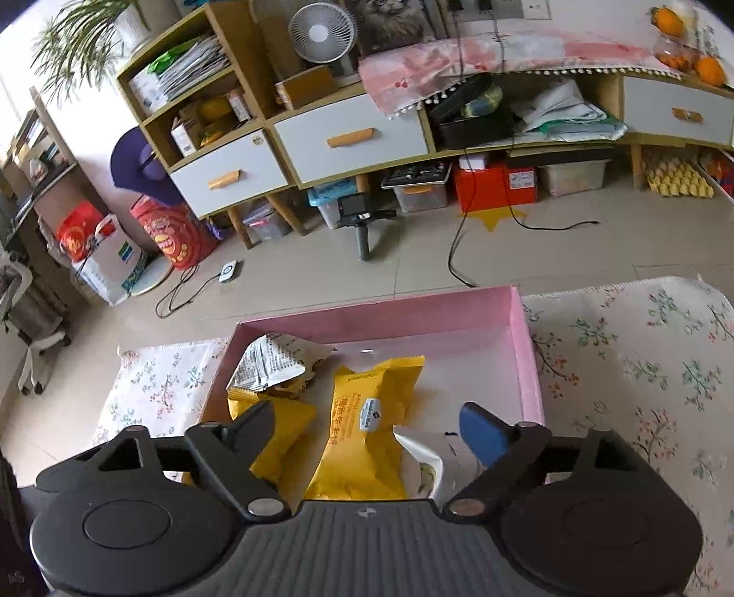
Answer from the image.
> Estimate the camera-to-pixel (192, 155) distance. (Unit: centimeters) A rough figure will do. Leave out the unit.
86
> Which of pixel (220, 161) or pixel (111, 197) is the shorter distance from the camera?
pixel (220, 161)
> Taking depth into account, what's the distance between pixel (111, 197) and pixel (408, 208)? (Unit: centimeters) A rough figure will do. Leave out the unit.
139
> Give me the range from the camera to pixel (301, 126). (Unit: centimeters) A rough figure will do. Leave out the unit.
78
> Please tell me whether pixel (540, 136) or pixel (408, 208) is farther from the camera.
pixel (408, 208)
